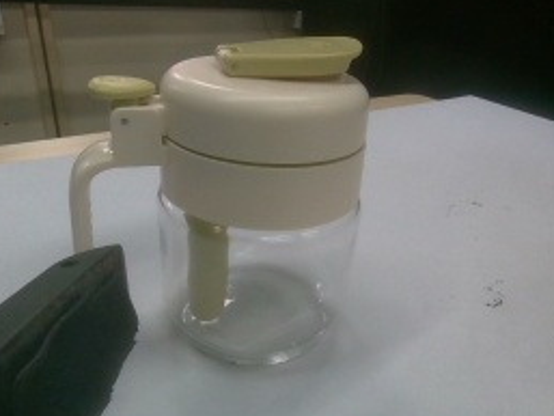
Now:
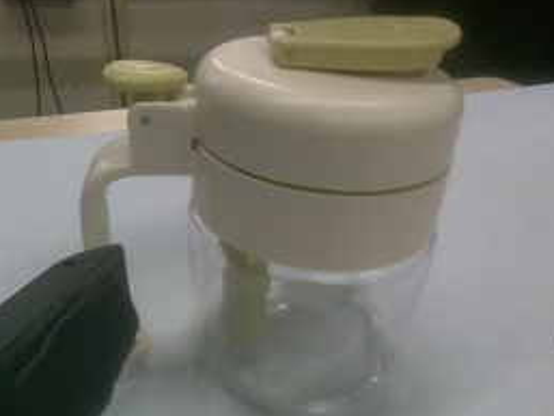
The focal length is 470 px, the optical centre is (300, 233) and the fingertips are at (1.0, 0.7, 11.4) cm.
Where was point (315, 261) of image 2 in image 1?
[266, 223]
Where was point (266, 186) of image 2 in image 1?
[224, 165]
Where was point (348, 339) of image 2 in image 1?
[297, 295]
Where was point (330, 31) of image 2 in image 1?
[265, 48]
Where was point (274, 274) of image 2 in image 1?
[233, 238]
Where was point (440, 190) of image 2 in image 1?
[359, 164]
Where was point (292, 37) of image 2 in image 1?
[235, 54]
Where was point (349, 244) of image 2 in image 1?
[291, 207]
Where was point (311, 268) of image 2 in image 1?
[263, 229]
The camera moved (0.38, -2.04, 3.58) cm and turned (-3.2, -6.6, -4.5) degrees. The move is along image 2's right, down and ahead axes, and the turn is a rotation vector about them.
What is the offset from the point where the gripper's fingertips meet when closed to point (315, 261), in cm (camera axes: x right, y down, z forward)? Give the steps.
In image 1: (266, 223)
Lens distortion: small
Corrected for the turn = (266, 223) rotated by (3.2, 6.6, 4.5) degrees = (322, 196)
Parallax in y = 196 - 261 = -65 px
Pixels from centre = 196 - 233 = -37 px
Depth = (focal length * move down - pixels from centre * move ahead) / parallax = (470 * (-2.04) - (-37) * 3.58) / (-65) = (-958.8 - (-132.46)) / (-65) = -826.34 / (-65) = 12.7 cm
Right of the camera = (x - centre x) * depth / focal length = (315 - 300) * 12.7 / 470 = 0.4 cm
Down from the camera = (y - centre y) * depth / focal length = (261 - 233) * 12.7 / 470 = 0.8 cm
Offset = (right, down, depth) - fingertips = (0.4, 0.8, 12.7) - (1.0, 0.7, 11.4) = (-0.6, 0.1, 1.3) cm
Would closing now pinch that exact spot? maybe
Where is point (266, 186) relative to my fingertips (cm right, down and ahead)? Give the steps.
In image 1: (224, 165)
Lens distortion: small
Corrected for the turn = (224, 165) rotated by (3.2, 6.6, 4.5) degrees = (285, 135)
Parallax in y = 135 - 186 = -51 px
Pixels from centre = 135 - 233 = -98 px
Depth = (focal length * move down - pixels from centre * move ahead) / parallax = (470 * (-2.04) - (-98) * 3.58) / (-51) = (-958.8 - (-350.84)) / (-51) = -607.96 / (-51) = 11.9 cm
Right of the camera = (x - centre x) * depth / focal length = (266 - 300) * 11.9 / 470 = -0.9 cm
Down from the camera = (y - centre y) * depth / focal length = (186 - 233) * 11.9 / 470 = -1.2 cm
Offset = (right, down, depth) - fingertips = (-0.9, -1.2, 11.9) - (1.0, 0.7, 11.4) = (-1.9, -1.9, 0.5) cm
Would closing now pinch that exact spot? maybe
